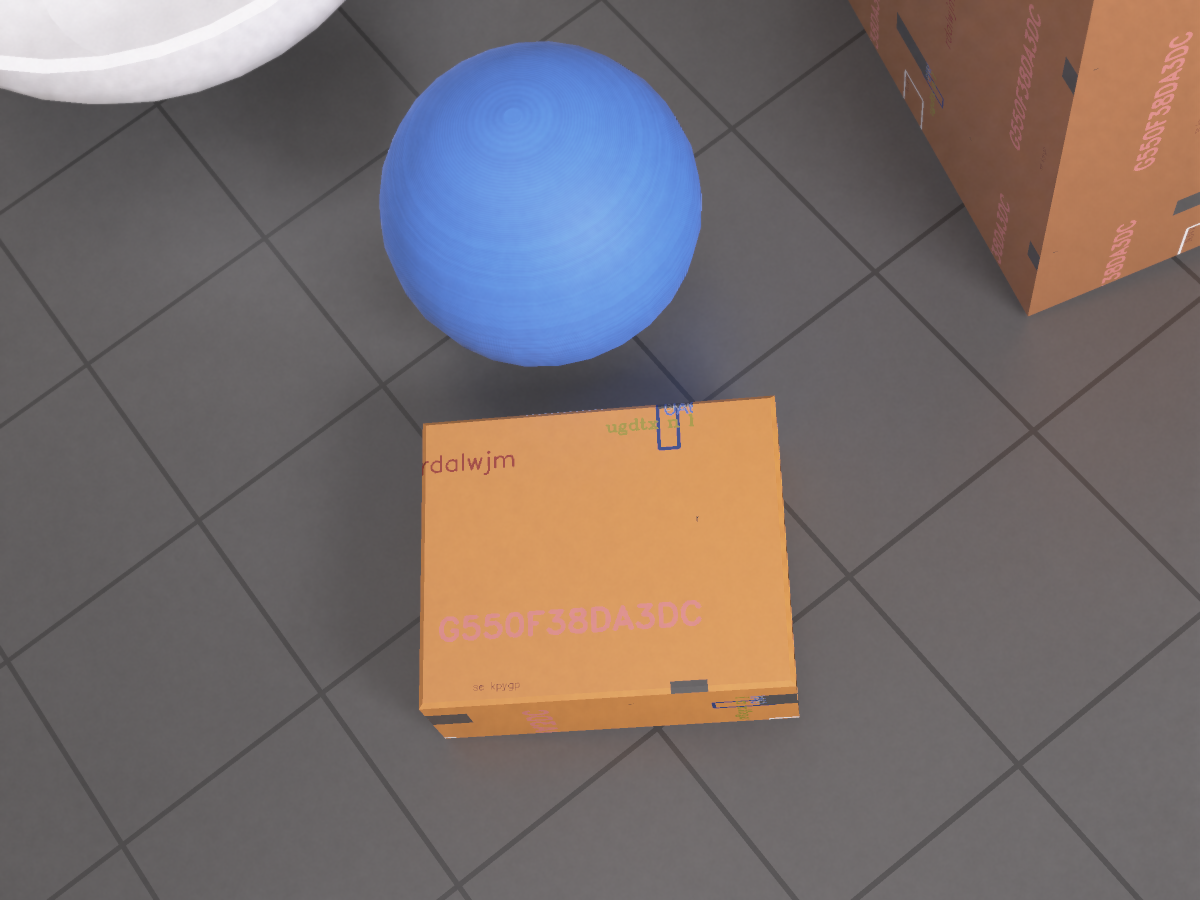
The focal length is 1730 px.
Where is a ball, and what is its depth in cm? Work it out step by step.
Location: (540, 204)
Opposite edges: (474, 56), (606, 350)
Size in pixels = √((606 − 474)² + (350 − 56)²) = 322 px
Real size ≈ 5.4 cm
Distance = focal length × real size ÷ size in pixels = 1730 × 5.4 ÷ 322 = 29.0 cm
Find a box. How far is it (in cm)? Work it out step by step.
Location: (605, 570)
Opposite edges: (421, 583), (786, 556)
Size in pixels = √((786 − 421)² + (583 − 556)²) = 366 px
Real size ≈ 6.1 cm
Distance = focal length × real size ÷ size in pixels = 1730 × 6.1 ÷ 366 = 28.8 cm
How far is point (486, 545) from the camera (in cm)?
28.9
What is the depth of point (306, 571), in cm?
31.6
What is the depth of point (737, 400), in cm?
29.4
